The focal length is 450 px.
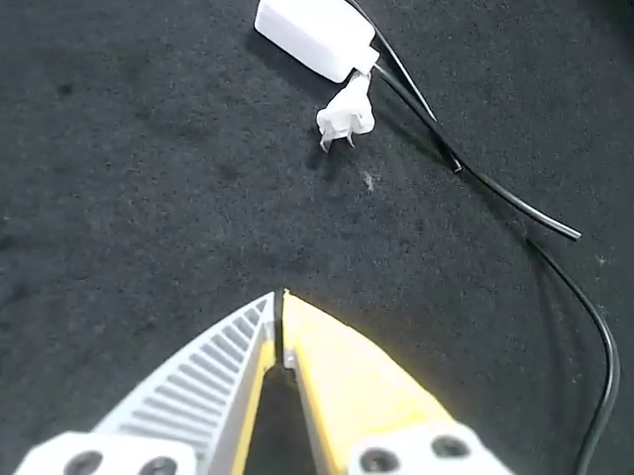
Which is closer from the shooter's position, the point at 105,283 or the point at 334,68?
the point at 105,283

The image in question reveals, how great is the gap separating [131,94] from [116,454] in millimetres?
142

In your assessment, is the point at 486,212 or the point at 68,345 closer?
the point at 68,345

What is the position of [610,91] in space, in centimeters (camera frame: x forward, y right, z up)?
(30.0, 20.3, 9.4)

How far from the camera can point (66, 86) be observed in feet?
0.552

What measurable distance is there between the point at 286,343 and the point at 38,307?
8.2cm

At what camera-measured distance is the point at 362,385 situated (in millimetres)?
97

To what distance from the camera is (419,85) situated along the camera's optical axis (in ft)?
0.772

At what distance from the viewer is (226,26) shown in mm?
203

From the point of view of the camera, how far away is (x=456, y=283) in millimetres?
203

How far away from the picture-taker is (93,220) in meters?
0.157

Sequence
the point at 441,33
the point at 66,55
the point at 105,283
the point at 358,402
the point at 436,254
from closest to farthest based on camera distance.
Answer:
the point at 358,402 < the point at 105,283 < the point at 66,55 < the point at 436,254 < the point at 441,33

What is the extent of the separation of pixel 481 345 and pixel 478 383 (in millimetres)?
16

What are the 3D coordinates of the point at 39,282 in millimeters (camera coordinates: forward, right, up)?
(145, -86, -16)

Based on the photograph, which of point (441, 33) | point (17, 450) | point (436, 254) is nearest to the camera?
point (17, 450)

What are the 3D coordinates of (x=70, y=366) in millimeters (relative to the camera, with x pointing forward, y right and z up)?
(140, -73, -42)

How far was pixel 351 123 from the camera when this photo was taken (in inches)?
7.57

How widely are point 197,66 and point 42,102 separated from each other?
61mm

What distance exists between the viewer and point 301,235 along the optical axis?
183 millimetres

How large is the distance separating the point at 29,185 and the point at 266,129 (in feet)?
0.299

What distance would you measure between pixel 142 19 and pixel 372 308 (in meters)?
0.154

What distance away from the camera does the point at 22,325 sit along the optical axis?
0.139 metres

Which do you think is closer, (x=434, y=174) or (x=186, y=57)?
(x=186, y=57)
